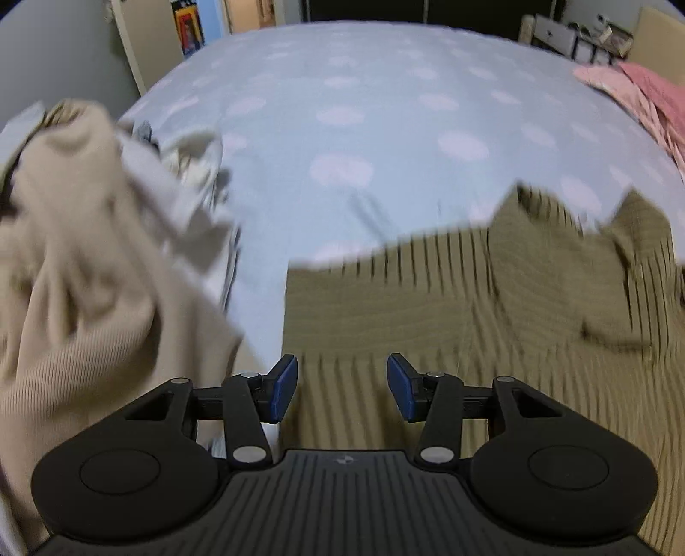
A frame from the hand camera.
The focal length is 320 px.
From the camera, how far is the spot at <271, 66>? I need it in metres.
=> 0.580 meters from the camera.
From the camera, how far is the spot at <233, 484>? I need it in metres.
=> 0.052 meters from the camera.
From the camera, how far is the spot at <123, 205>? I need it in metres.
=> 0.150 meters from the camera.
From the camera, how far is the spot at <510, 85>? I need it in metres.
=> 0.528 meters from the camera.
From the camera, how far is the spot at <65, 294>? I need it in metres.
=> 0.114 meters from the camera.
